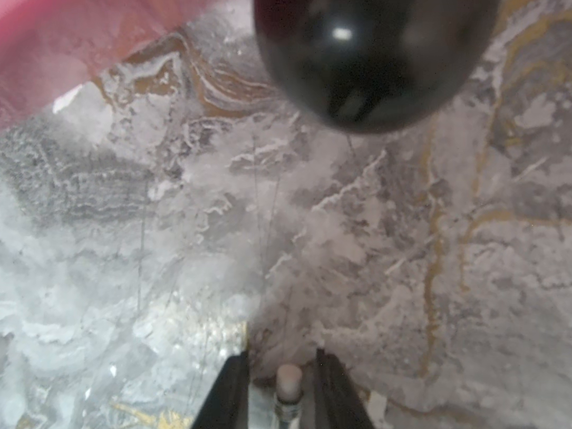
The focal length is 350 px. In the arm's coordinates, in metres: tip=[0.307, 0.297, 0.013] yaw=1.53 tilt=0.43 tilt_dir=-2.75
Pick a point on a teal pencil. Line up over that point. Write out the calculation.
Teal pencil: pixel (287, 412)
Where the gripper would land: (289, 365)
Error right in the image ~ 0.001 m
Error up in the image ~ -0.013 m
Image right, in the arm's axes = (cos(yaw), sin(yaw)) = (cos(1.53), sin(1.53)) = (0.041, 0.999)
Image up, in the arm's axes = (-sin(yaw), cos(yaw)) = (-0.999, 0.041)
Move = error right * image right + error up * image up = 0.001 * (0.041, 0.999) + (-0.013) * (-0.999, 0.041) = (0.013, 0.000) m
Goal = tip + move = (0.307, 0.297) + (0.013, 0.000) = (0.320, 0.297) m
Distance to move = sqrt(0.013**2 + 0.000**2) = 0.013 m
Lined up before the move (within 0.02 m)? 0.013 < 0.02, so yes
